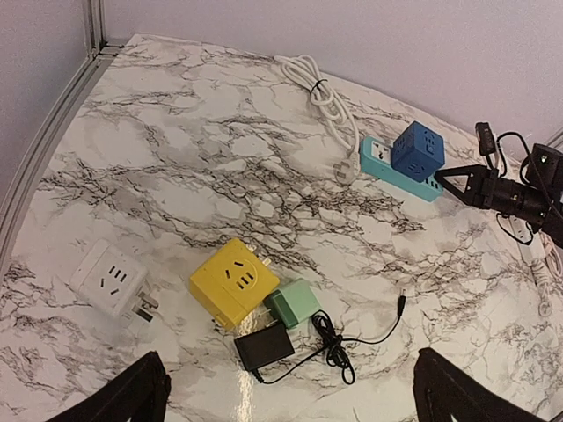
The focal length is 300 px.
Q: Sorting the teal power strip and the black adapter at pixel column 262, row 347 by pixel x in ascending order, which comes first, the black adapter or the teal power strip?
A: the black adapter
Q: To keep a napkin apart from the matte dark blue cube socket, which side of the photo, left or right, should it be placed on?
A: left
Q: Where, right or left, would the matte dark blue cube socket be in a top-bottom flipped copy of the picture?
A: right
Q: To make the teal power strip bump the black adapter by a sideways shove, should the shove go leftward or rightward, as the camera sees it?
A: leftward
